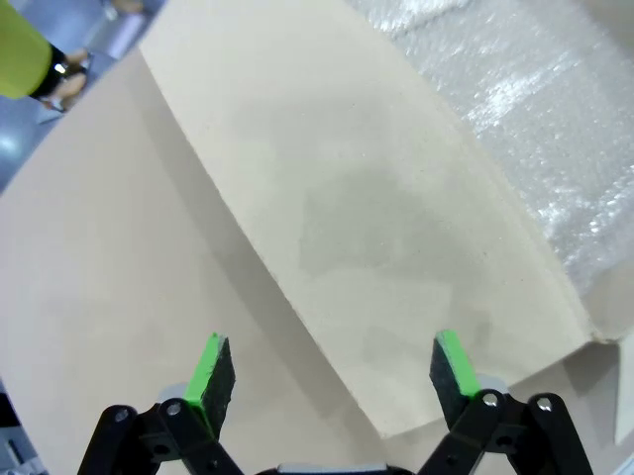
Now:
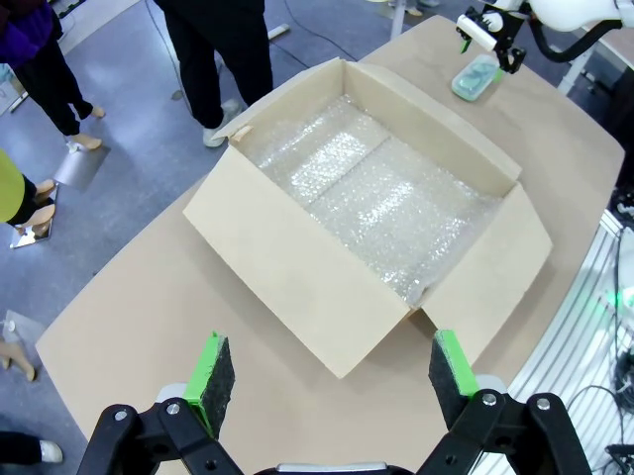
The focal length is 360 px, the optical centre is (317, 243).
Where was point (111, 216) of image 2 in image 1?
hidden
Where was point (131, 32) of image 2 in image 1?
out of view
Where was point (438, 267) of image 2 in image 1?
[621, 224]
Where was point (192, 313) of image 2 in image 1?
[141, 234]
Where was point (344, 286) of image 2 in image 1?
[454, 242]
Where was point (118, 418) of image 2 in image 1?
on the gripper
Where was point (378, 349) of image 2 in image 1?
hidden
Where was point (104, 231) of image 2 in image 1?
hidden
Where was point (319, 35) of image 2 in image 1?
out of view
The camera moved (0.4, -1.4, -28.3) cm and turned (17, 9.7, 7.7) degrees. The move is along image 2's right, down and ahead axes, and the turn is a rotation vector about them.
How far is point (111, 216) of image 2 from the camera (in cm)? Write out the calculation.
Same point in image 1: hidden, so can't triangulate
Depth ≈ 159.5 cm
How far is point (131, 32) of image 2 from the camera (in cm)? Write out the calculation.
Same point in image 1: out of view, so can't triangulate
Depth ≈ 220.8 cm
